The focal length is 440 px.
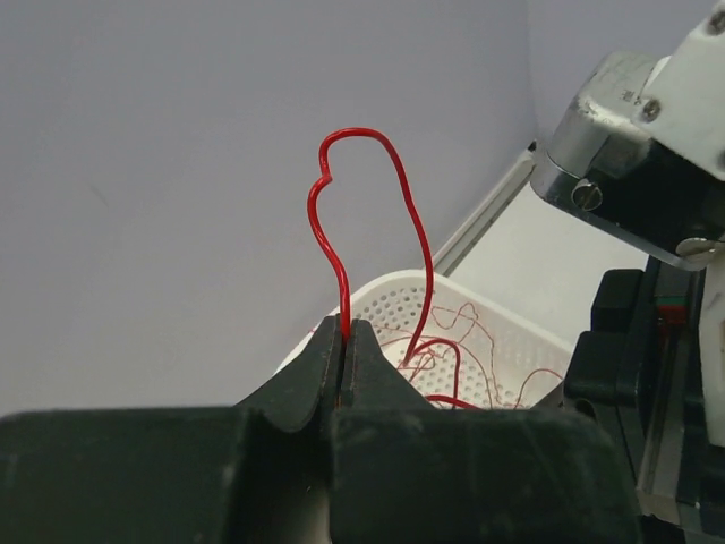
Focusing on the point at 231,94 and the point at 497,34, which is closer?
the point at 231,94

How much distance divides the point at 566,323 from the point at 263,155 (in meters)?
0.36

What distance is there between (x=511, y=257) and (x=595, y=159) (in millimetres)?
497

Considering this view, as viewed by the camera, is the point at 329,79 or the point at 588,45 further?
the point at 588,45

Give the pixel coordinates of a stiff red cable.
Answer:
(382, 138)

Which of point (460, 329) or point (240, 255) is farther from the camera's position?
point (460, 329)

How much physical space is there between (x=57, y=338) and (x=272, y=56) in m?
0.26

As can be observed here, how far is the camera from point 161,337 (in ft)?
1.21

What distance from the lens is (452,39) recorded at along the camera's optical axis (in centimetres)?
48.3

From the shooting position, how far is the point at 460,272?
0.57 metres

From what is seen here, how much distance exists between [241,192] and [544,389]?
332 mm

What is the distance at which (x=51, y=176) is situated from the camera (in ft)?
0.90

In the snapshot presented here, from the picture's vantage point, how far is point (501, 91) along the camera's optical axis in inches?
23.07

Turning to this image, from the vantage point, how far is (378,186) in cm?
48.8

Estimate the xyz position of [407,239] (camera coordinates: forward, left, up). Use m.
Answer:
(0.561, -0.052, 0.049)

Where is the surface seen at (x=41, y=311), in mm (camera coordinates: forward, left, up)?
(298, 220, -22)

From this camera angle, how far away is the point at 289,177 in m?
0.40

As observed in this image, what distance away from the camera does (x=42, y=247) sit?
28.5 centimetres
